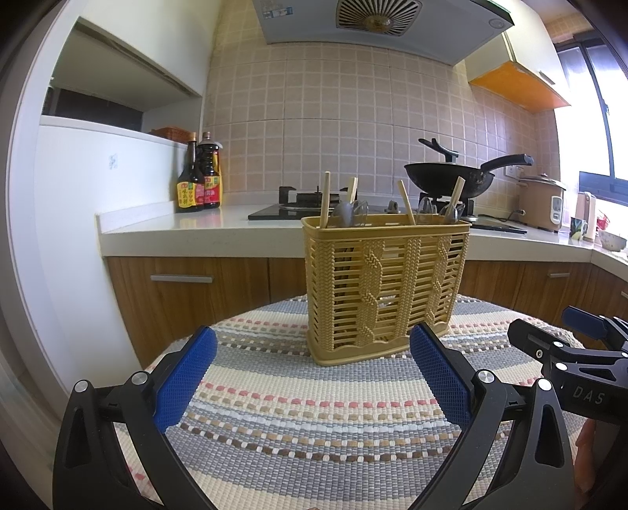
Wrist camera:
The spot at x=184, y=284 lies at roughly 424 mm from the camera.
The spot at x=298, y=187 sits 950 mm from the camera.
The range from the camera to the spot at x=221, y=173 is 923 mm.
